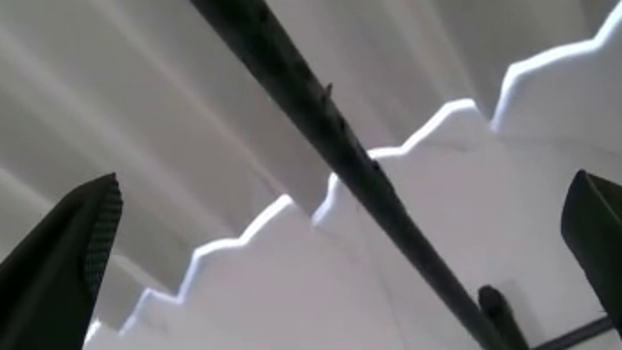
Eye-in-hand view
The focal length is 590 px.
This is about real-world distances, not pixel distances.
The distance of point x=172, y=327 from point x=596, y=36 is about 42.1 inches.
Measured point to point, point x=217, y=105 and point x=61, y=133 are 12.5 inches apart.
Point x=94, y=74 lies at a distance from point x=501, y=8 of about 30.0 inches.
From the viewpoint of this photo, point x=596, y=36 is 45.4 inches away.
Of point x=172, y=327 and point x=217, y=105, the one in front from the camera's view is point x=217, y=105.
